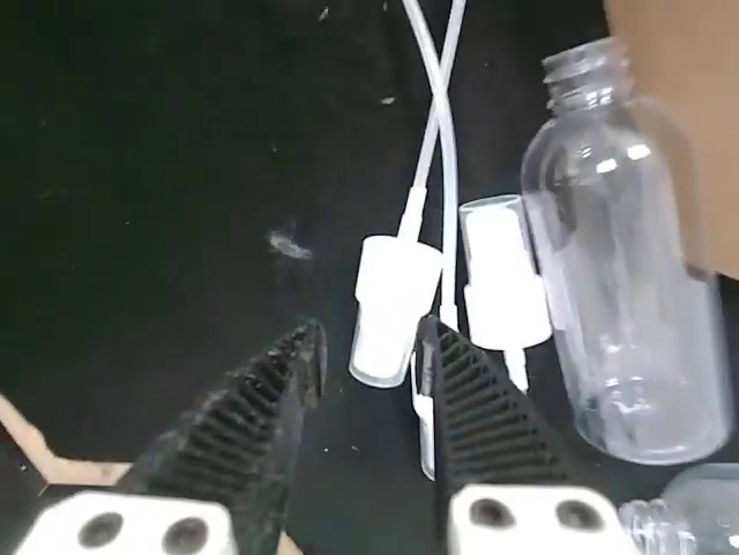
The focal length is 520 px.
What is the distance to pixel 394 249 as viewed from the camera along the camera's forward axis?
151 mm

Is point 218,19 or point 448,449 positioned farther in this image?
point 218,19

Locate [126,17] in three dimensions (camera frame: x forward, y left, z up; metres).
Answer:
(0.143, 0.064, 0.069)

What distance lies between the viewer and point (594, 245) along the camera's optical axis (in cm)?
13.4

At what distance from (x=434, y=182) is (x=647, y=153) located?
0.057 meters

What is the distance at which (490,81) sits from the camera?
15.3 centimetres

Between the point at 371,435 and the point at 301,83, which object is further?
the point at 371,435

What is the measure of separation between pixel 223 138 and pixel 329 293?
0.056m

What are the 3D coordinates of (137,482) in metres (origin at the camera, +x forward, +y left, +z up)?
(0.082, 0.035, -0.033)

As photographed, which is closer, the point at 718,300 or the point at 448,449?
the point at 448,449

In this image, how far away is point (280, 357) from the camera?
11.7cm

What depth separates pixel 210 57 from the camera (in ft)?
0.481

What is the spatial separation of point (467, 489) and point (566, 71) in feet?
0.352

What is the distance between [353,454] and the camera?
0.590 feet

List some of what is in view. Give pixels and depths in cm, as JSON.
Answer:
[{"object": "capless bottle", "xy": [624, 266], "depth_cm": 13.4}]

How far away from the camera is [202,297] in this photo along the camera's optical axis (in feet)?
0.535

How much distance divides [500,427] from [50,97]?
0.146m

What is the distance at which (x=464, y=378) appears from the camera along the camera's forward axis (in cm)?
10.9
